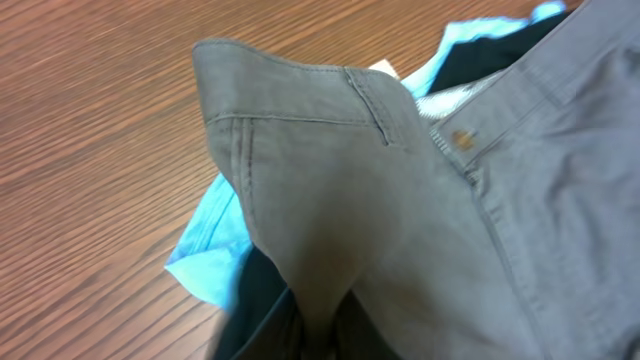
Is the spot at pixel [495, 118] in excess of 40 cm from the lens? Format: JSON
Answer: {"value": false}
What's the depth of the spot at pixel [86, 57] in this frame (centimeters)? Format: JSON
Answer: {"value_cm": 26.1}
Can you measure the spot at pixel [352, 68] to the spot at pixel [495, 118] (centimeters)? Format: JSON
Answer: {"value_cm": 11.6}
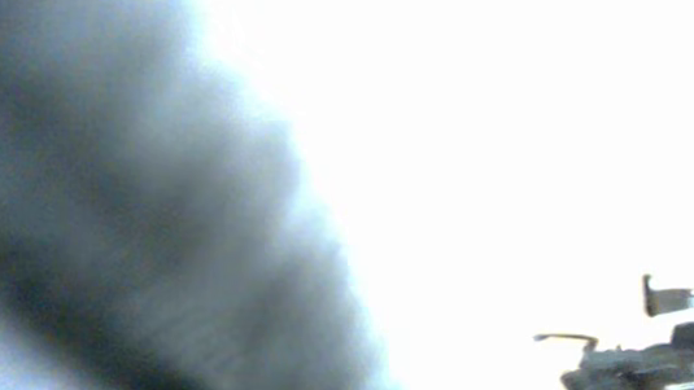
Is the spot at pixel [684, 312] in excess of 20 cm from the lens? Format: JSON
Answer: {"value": true}
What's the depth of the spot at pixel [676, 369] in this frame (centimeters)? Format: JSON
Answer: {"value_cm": 27.2}
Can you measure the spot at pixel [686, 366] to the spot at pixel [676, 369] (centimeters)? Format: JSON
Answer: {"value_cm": 0.8}
